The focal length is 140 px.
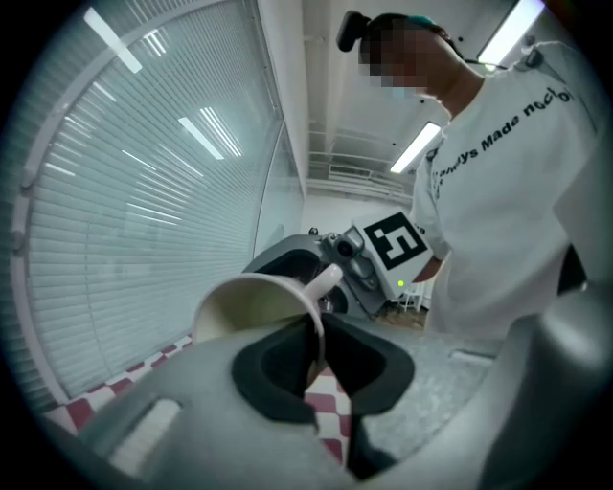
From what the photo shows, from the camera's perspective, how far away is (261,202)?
1.103 m

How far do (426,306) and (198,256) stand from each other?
4.925 m

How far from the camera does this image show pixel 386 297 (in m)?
0.143

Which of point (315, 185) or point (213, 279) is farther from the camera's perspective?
point (315, 185)

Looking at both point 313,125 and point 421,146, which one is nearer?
point 421,146

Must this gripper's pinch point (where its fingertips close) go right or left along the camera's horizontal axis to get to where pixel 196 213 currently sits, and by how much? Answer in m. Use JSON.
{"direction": "left", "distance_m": 0.479}

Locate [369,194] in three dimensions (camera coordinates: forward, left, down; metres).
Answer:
(3.427, -1.447, -1.264)

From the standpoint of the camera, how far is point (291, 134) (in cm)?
149.9

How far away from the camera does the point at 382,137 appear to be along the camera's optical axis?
2311mm

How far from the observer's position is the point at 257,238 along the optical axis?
1.129 meters

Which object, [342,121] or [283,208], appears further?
[342,121]

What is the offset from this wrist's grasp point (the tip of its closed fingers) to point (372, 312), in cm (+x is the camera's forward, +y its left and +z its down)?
(3.0, -5.6, 2.0)

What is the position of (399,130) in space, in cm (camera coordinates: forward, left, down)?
(204.7, -164.9, -214.9)

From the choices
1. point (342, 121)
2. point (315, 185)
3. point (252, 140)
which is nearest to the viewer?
point (252, 140)

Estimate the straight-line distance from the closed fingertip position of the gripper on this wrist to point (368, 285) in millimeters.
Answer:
63

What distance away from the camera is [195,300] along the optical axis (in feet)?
1.664

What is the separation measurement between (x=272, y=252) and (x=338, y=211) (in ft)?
11.991

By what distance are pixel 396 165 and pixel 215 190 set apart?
2893mm

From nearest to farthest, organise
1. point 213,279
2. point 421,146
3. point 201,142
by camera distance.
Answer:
1. point 201,142
2. point 213,279
3. point 421,146

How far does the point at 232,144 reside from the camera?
608mm

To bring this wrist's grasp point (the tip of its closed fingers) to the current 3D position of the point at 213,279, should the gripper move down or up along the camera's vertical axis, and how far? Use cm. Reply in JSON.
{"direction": "down", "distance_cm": 12.7}

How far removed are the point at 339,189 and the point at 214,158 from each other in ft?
10.829

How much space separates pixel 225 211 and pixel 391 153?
3.491 meters

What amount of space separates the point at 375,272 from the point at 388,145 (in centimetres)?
349.1

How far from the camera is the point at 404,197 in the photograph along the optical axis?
3.288 meters

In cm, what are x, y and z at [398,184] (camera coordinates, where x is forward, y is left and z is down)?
(328.1, -225.9, -157.2)

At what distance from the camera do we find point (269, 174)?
3.811 ft
